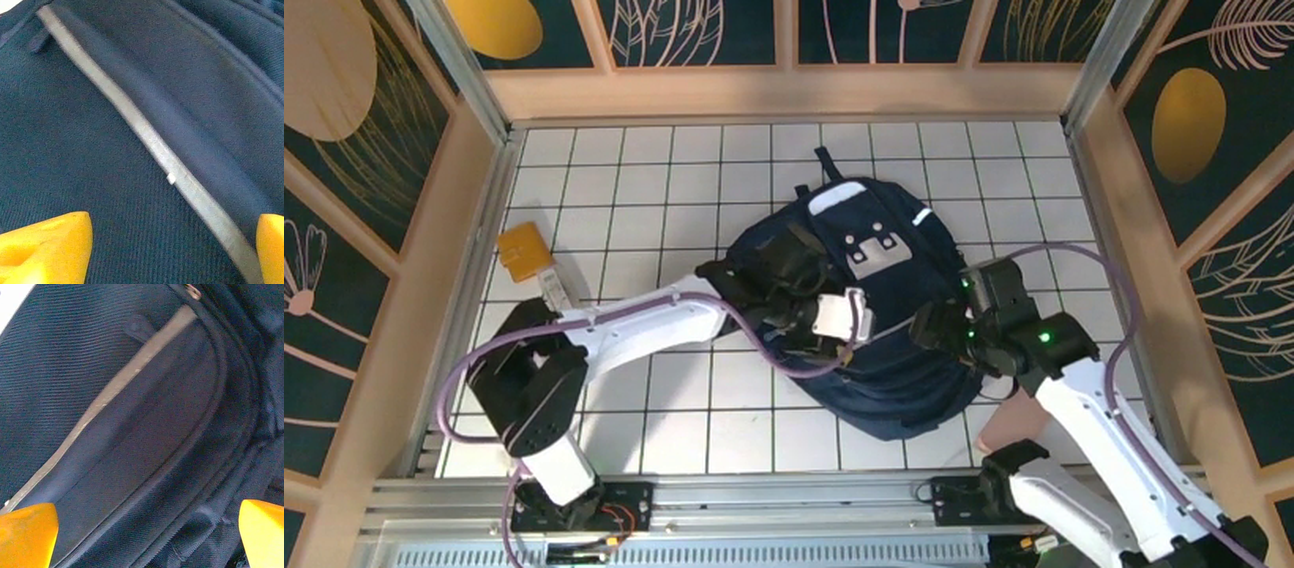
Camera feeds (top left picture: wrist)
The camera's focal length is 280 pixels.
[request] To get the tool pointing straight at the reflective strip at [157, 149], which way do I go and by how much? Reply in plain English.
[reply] 8 millimetres left and 2 millimetres up to line up with the reflective strip at [157, 149].
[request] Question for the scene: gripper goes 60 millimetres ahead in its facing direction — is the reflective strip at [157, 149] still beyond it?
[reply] no
